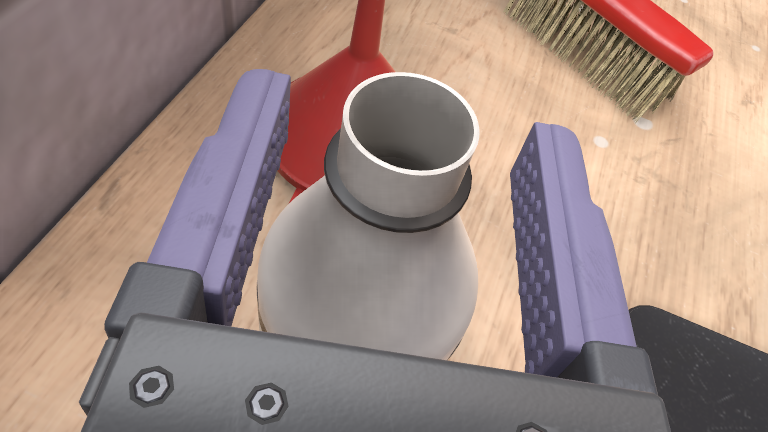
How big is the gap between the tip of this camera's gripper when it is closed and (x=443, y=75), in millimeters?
316

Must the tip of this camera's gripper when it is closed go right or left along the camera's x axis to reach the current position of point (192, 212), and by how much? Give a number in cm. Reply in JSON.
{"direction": "left", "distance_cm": 3.6}

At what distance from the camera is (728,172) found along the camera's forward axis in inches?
16.47

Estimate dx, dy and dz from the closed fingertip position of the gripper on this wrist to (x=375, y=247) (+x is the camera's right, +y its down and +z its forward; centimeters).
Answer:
(-0.7, 2.8, 0.8)

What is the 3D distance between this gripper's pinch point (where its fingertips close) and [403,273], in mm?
37

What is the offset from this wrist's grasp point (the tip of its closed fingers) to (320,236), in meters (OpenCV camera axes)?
(-0.021, 0.026, 0.016)

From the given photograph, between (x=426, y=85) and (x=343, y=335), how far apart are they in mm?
68

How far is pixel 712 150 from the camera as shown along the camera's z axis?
0.429m

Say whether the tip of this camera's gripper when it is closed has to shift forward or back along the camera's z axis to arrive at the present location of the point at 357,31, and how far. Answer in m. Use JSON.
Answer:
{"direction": "forward", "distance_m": 0.176}

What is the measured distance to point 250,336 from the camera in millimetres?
70

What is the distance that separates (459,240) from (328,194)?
0.125ft

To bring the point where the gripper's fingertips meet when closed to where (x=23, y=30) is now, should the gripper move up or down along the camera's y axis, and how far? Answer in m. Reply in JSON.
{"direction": "up", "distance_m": 0.060}

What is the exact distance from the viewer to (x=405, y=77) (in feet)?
0.430

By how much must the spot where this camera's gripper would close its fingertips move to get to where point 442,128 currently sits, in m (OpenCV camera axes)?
(0.009, -0.001, 0.010)

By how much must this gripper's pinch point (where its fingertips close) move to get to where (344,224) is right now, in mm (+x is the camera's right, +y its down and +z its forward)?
(-15, 22, 9)

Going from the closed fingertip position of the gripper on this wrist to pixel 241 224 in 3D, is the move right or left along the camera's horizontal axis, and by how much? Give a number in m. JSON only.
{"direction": "left", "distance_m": 0.029}

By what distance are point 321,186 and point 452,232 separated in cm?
3.7

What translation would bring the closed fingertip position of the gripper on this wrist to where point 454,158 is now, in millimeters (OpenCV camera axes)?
(12, 6, 10)

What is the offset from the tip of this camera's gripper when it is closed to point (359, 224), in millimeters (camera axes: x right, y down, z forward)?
(-11, 22, 6)

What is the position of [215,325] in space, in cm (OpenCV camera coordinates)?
(-2.1, 1.4, 7.0)
